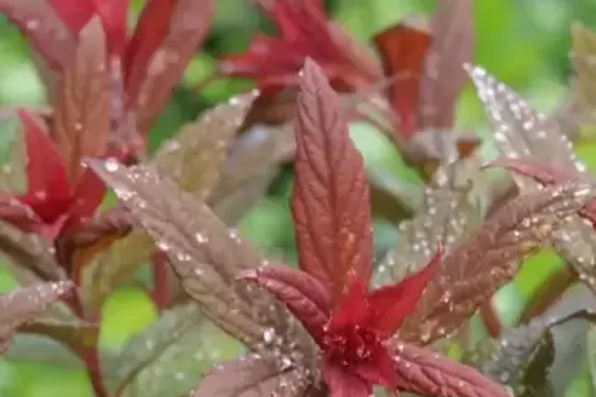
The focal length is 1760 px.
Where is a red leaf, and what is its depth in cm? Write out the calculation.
Position in the image: (328, 191)
Opposite edges: (308, 59), (340, 294)
Apparent size = sqrt((340 - 308)^2 + (294 - 59)^2) = 237 px
Actual size ≈ 4.0 cm
Distance from the camera = focal length * actual size / apparent size = 1760 * 4.0 / 237 = 29.7 cm
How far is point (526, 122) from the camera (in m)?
0.344
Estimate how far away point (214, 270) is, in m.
0.297
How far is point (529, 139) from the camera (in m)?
0.342
